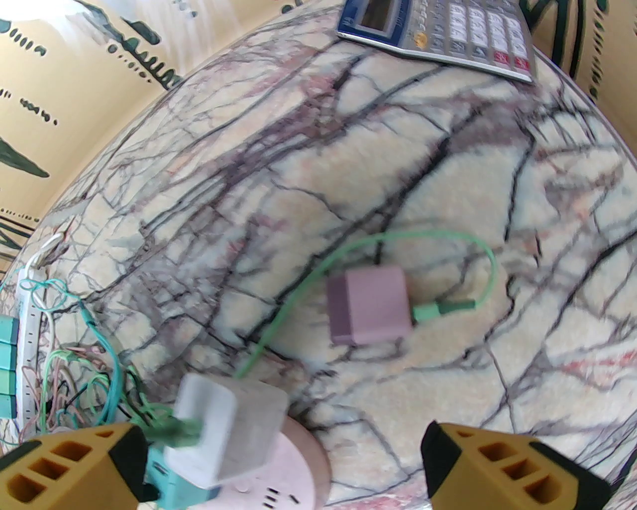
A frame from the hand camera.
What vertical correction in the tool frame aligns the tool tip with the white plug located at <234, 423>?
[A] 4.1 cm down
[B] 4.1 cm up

A

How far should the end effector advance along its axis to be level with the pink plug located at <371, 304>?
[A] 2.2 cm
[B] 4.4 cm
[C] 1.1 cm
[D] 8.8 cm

D

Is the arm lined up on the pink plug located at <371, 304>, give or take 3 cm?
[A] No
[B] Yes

A

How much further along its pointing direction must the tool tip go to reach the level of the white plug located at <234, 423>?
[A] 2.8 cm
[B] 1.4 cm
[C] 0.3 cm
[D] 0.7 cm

A

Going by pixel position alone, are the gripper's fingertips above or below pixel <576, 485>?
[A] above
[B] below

A

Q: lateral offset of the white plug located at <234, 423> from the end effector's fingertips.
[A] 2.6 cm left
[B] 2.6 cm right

A

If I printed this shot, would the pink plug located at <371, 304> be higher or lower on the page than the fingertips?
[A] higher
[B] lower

A

